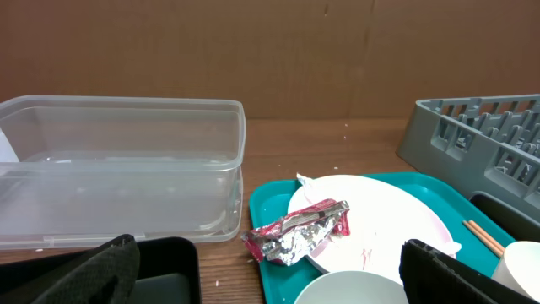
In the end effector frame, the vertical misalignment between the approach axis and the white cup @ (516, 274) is 4 inches down.
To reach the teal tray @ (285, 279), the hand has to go right.
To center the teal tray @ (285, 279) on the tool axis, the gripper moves 1 inch to the right and 6 inches down.
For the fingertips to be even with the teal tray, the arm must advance 5 inches.
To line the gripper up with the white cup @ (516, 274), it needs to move 7 inches to the right.
